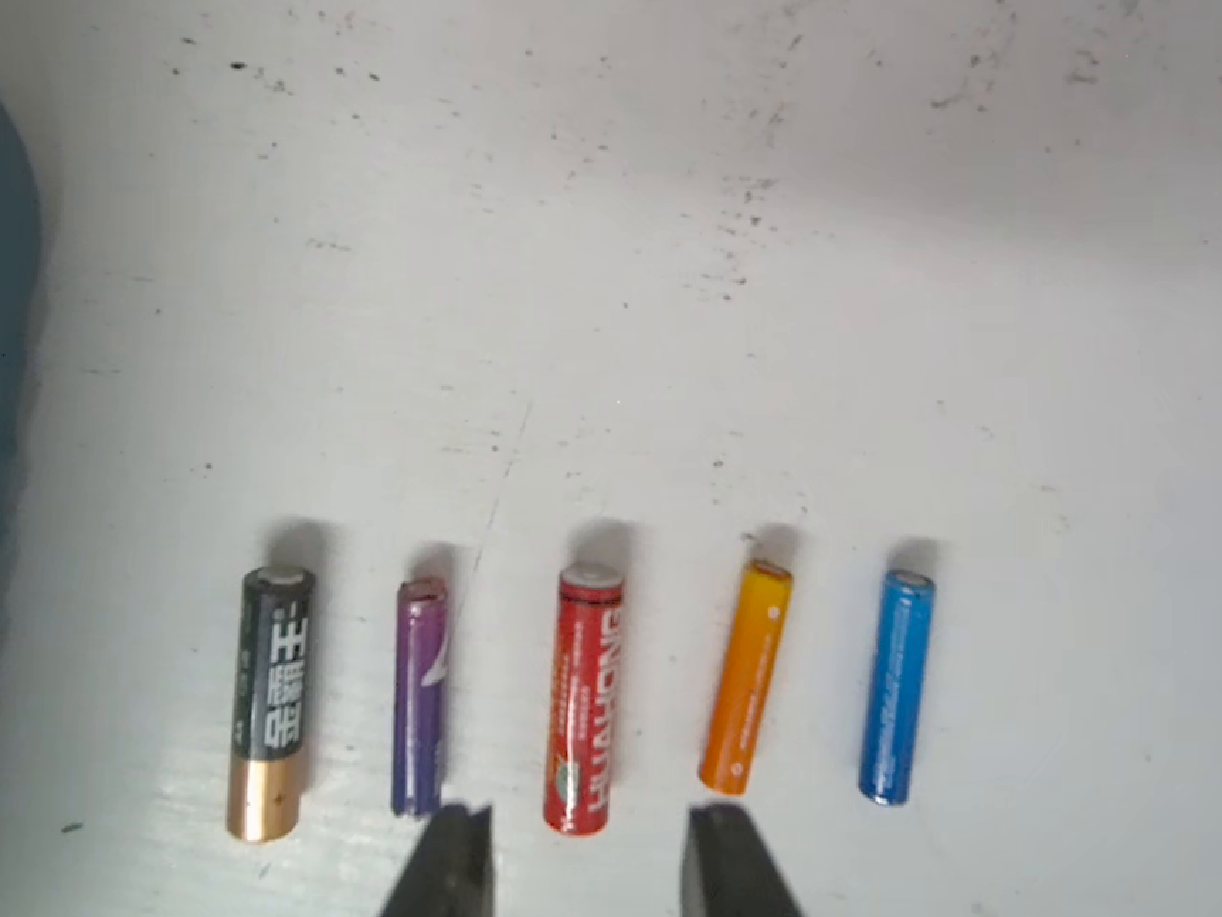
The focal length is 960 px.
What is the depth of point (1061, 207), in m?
0.19
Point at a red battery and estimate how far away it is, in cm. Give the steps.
Pixel: (586, 618)
Edges: (576, 835), (594, 563)
Size in the image = √((594 − 576)² + (835 − 563)²) = 273 px
True size ≈ 5.0 cm
Depth = focal length × true size ÷ size in the image = 960 × 5.0 ÷ 273 = 17.6 cm
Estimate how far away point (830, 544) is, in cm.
19.5
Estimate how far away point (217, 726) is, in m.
0.20
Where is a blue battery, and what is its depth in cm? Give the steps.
Pixel: (907, 588)
Edges: (882, 802), (911, 572)
Size in the image = √((911 − 882)² + (802 − 572)²) = 232 px
True size ≈ 4.4 cm
Depth = focal length × true size ÷ size in the image = 960 × 4.4 ÷ 232 = 18.2 cm
